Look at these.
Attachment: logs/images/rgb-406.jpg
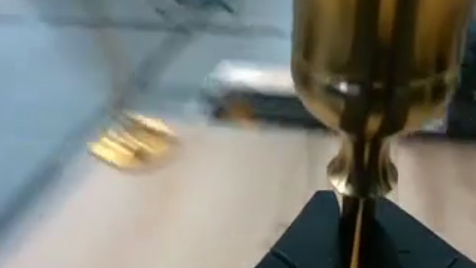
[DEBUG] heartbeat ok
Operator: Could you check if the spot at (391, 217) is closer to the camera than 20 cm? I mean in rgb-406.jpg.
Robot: yes
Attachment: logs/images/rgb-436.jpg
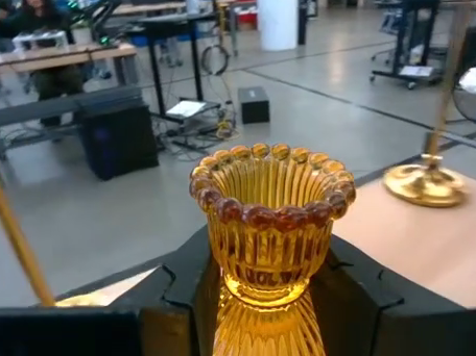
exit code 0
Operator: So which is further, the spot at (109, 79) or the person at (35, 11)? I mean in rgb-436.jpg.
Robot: the spot at (109, 79)
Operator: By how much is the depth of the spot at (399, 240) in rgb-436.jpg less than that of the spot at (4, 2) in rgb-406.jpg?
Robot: 343.7 cm
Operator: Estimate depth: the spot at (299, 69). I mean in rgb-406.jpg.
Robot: about 8.4 cm
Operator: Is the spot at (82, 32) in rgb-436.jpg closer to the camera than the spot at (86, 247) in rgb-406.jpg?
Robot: no
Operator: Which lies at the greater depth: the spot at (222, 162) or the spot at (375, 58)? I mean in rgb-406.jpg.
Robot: the spot at (222, 162)
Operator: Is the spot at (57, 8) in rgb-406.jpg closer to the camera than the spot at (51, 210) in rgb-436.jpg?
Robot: no
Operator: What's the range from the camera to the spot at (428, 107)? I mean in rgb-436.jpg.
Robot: about 316.7 cm
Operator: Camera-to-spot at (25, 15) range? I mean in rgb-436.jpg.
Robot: about 256.4 cm
